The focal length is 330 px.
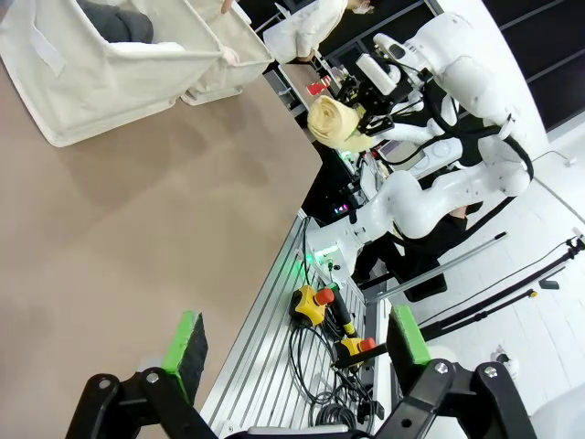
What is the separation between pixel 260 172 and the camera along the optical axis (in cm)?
68.3

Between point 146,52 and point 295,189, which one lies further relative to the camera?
point 295,189

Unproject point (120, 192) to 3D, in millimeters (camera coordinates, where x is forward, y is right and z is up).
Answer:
(354, -202, 38)

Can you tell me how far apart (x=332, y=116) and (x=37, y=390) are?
1.919 ft

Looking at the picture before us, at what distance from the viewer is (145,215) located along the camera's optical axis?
375 millimetres

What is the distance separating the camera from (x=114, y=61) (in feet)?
0.83

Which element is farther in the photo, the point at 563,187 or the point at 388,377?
the point at 563,187

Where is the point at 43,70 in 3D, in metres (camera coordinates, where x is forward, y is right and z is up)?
(0.252, -0.264, 0.164)

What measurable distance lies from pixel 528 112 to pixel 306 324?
3.99 metres

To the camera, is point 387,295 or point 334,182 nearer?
point 387,295

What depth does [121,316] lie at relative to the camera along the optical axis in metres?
0.29

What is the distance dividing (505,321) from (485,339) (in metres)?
0.20

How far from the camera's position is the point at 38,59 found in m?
0.24

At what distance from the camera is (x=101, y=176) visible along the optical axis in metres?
0.34

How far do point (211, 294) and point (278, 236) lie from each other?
23.6cm

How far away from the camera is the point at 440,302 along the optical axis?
263.8 centimetres

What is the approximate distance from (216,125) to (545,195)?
3.37m

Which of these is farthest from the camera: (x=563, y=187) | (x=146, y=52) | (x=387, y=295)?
(x=563, y=187)

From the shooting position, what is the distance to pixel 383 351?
28.19 inches

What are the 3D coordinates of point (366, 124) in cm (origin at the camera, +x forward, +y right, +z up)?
(60.6, 14.4, 19.2)

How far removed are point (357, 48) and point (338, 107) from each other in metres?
3.60

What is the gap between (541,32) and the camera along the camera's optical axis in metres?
2.69

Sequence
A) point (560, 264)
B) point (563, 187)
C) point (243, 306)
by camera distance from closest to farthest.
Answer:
point (243, 306), point (560, 264), point (563, 187)
